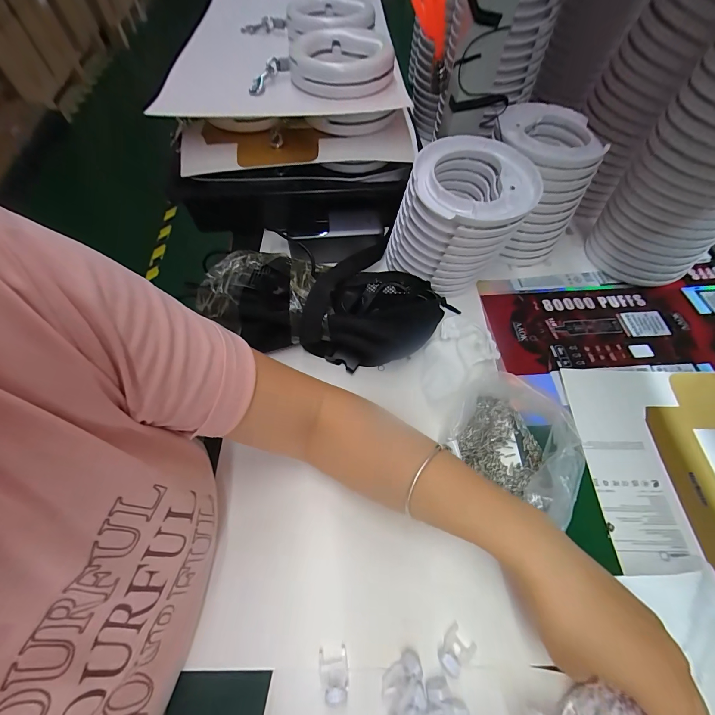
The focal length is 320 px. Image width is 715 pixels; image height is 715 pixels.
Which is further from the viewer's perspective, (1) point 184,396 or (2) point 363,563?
(2) point 363,563

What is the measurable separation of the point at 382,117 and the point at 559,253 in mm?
320

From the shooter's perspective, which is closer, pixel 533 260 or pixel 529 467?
pixel 529 467

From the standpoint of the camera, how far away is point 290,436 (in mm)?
275

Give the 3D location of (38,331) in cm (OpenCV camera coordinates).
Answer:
(-14.6, -1.2, 14.9)

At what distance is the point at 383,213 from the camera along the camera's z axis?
18.26 inches

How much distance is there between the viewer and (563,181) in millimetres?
380

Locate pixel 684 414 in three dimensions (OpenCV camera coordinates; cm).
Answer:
(36.7, 6.4, 36.5)

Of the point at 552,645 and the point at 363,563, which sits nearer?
the point at 552,645

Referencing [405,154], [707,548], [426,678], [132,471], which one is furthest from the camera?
[405,154]

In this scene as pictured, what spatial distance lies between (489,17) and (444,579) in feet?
1.586

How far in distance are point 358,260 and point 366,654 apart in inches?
15.57

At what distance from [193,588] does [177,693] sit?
0.271ft

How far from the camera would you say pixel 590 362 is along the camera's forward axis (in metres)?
0.399

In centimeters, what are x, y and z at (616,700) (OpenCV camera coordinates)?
(17.4, 23.1, 21.9)

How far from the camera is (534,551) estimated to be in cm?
21.4

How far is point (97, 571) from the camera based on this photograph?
0.599 ft

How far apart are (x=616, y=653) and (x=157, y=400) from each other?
1.017 feet

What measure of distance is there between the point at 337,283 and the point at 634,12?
46.8 centimetres

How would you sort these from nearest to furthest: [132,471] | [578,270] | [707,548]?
1. [132,471]
2. [707,548]
3. [578,270]

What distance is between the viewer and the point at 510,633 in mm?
261

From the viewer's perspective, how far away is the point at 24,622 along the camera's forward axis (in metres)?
0.164

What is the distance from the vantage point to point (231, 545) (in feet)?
0.948
